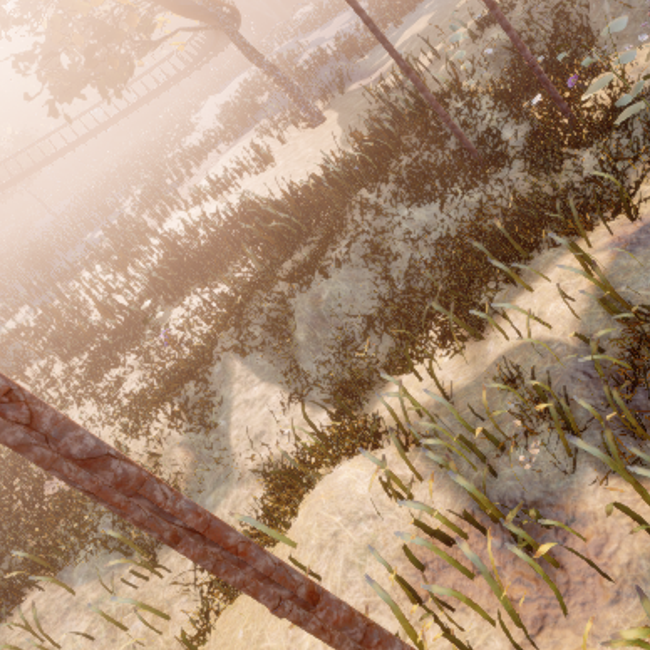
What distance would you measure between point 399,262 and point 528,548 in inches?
272

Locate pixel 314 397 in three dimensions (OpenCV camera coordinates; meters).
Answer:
(-0.24, 1.49, 11.78)

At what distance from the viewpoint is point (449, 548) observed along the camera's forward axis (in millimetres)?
6814

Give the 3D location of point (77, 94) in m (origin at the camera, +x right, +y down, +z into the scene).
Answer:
(-10.56, -9.90, 21.81)

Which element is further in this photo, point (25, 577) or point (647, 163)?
point (25, 577)

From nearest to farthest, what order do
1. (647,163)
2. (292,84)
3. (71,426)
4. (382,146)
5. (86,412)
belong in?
(71,426) → (647,163) → (382,146) → (86,412) → (292,84)

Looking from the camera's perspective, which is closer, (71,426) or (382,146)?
(71,426)

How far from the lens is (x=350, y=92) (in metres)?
24.8

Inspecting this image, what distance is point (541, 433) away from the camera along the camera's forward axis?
22.6 ft

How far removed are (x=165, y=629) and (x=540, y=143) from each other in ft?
39.6

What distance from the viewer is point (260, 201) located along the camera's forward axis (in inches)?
796

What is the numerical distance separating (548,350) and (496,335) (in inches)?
36.0

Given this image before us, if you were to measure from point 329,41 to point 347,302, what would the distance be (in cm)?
3187

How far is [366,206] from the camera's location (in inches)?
514

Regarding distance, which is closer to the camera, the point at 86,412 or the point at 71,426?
the point at 71,426

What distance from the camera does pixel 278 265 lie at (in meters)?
14.3

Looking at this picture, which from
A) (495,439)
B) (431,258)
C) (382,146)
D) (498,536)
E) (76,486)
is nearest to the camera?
(76,486)

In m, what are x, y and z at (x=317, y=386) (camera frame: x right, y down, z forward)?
(-0.16, 1.24, 11.79)

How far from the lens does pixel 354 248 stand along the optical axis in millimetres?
12868

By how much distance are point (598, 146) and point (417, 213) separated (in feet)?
13.1

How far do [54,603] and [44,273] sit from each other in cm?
2570

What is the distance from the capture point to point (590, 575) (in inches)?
220

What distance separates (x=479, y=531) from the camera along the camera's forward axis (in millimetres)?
6631
